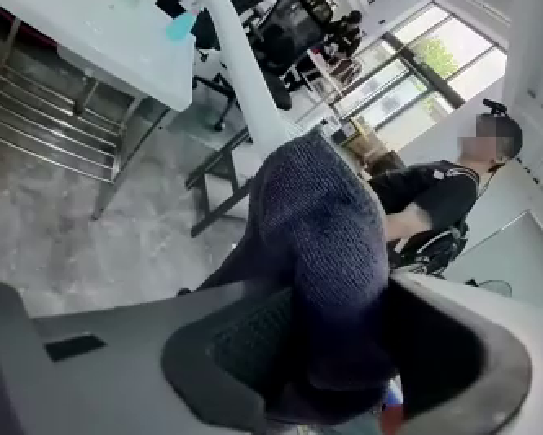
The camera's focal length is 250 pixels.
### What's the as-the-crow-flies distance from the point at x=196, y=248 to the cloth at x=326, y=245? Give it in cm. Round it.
153 cm

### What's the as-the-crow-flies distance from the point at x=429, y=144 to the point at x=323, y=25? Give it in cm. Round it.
338 cm

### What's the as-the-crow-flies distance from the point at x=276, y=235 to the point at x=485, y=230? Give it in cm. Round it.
459 cm

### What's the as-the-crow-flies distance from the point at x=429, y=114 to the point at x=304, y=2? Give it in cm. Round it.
408 cm

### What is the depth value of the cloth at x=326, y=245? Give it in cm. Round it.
9 cm

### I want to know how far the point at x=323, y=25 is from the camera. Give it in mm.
1548 mm

